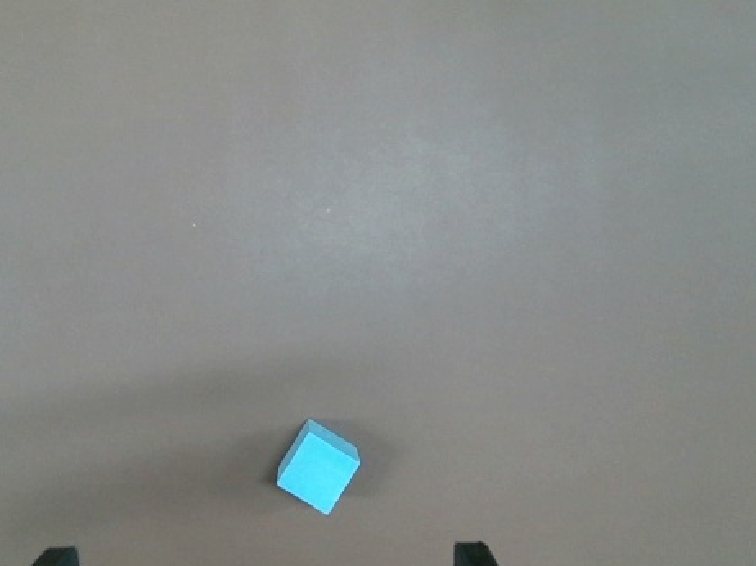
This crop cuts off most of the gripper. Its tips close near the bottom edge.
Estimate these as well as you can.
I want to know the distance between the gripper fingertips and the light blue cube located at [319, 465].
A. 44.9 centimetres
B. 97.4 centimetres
A. 44.9 centimetres

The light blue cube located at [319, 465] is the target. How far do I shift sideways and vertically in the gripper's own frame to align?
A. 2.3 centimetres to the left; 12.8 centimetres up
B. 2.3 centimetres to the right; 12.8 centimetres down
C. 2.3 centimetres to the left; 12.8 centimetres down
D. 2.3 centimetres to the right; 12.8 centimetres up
B. 2.3 centimetres to the right; 12.8 centimetres down

